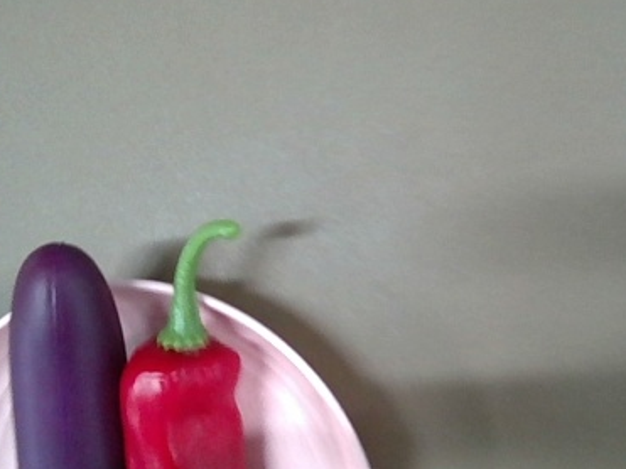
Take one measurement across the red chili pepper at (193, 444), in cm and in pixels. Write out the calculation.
True size ≈ 4.2 cm
Edge pixels: (125, 450), (243, 440)
Size in pixels = √((243 − 125)² + (450 − 440)²) = 118 px
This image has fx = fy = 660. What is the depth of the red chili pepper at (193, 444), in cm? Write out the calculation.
Distance from the camera = focal length × true size ÷ size in pixels = 660 × 4.2 ÷ 118 = 23.5 cm
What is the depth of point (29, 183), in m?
0.28
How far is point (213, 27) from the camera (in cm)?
26.3
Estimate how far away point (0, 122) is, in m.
0.28
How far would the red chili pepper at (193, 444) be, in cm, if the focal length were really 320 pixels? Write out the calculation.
Distance from the camera = focal length × true size ÷ size in pixels = 320 × 4.2 ÷ 118 = 11.4 cm
